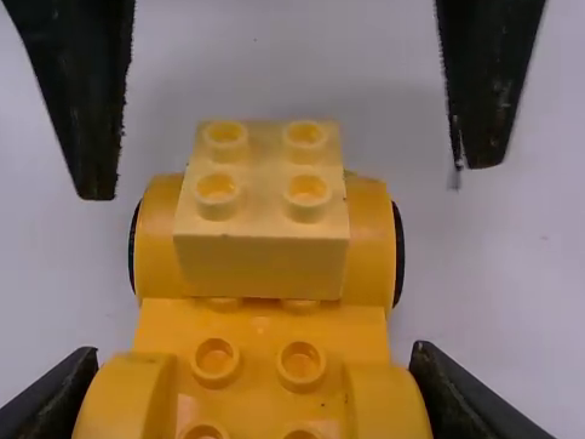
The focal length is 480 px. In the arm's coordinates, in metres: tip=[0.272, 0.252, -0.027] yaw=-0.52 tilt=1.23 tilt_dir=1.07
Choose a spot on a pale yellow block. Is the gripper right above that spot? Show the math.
Pale yellow block: pixel (264, 246)
Where the gripper would land: (255, 372)
Gap right in the picture: about 0.003 m
Gap up in the picture: about 0.013 m
Picture right, in the arm's axes = (cos(yaw), sin(yaw)) = (cos(-0.52), sin(-0.52)) = (0.868, -0.497)
Picture up, in the arm's axes = (-sin(yaw), cos(yaw)) = (0.497, 0.868)
Move = gap right * picture right + gap up * picture up = 0.003 * (0.868, -0.497) + 0.013 * (0.497, 0.868) = (0.009, 0.010) m
Goal = tip + move = (0.272, 0.252) + (0.009, 0.010) = (0.281, 0.262) m
Length of the move = sqrt(0.009^2 + 0.010^2) = 0.013 m
Lined up (within 0.02 m)? 0.013 < 0.02, so yes
